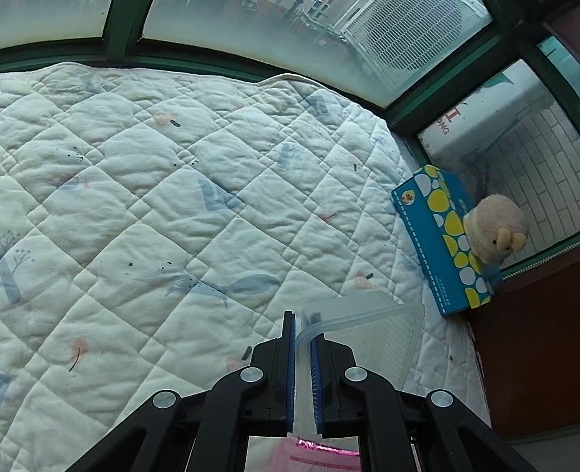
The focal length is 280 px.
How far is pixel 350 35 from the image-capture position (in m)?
0.40

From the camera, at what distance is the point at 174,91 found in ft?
0.97

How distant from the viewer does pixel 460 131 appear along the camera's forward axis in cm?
71.7

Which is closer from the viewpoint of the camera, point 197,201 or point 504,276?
point 197,201

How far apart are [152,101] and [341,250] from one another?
0.939 ft

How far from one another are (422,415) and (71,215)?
25.7 cm

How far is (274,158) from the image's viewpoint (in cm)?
33.4

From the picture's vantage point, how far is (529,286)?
33.1 cm

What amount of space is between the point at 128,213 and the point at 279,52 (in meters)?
0.37

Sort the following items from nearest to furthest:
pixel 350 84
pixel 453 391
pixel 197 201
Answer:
1. pixel 197 201
2. pixel 453 391
3. pixel 350 84

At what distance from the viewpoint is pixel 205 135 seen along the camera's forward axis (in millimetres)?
293

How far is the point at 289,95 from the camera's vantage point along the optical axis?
0.39m

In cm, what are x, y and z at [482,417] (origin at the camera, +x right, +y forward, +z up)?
(35.1, 33.9, -32.6)

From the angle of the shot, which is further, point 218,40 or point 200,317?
point 218,40

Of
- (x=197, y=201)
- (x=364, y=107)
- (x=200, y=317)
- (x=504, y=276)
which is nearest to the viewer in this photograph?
(x=200, y=317)

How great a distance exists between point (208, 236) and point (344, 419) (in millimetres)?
209

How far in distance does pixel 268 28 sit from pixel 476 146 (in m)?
0.77

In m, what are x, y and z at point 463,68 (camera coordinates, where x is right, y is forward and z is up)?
(0.373, 0.445, 0.374)

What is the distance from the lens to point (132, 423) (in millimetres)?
48

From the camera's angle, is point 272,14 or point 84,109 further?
point 272,14

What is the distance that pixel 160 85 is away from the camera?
0.29 m

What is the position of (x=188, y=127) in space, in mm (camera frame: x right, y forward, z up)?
(-114, 285, 124)

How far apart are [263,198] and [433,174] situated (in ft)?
0.85
